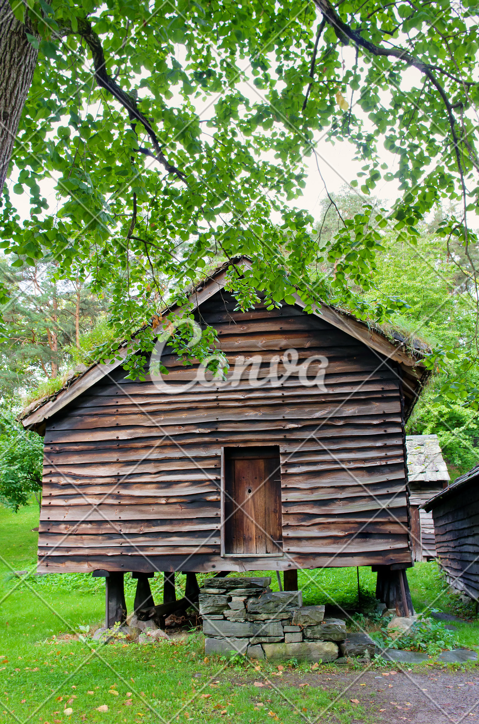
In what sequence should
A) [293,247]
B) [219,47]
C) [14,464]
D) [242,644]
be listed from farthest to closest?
[14,464] > [242,644] > [293,247] > [219,47]

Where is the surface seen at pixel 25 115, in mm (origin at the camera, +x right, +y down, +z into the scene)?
(-1836, -2115, 3871)

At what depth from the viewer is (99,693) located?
5.30 metres

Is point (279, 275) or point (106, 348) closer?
point (279, 275)

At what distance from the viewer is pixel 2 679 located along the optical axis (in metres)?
5.89

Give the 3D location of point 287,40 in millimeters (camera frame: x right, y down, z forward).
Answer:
(482, -3210, 4508)

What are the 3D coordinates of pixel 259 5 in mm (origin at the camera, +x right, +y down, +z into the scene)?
(175, -3094, 3910)

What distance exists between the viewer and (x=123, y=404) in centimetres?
780

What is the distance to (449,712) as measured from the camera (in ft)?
15.4

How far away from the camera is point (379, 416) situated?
7035 millimetres

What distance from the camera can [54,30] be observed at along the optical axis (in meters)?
2.62

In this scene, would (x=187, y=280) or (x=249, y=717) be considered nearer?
(x=249, y=717)

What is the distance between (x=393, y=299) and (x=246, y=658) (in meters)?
5.28

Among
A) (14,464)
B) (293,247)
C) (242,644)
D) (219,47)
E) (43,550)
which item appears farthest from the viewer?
(14,464)

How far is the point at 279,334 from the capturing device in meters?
7.61

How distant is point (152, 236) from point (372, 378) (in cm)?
400

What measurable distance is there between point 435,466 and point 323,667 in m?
12.9

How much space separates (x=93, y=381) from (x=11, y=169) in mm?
4818

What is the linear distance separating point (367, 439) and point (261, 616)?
301 centimetres

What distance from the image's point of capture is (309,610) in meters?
6.39

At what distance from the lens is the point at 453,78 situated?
11.3 feet

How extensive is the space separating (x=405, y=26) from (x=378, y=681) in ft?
22.3

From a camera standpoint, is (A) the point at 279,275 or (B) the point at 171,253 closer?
(A) the point at 279,275
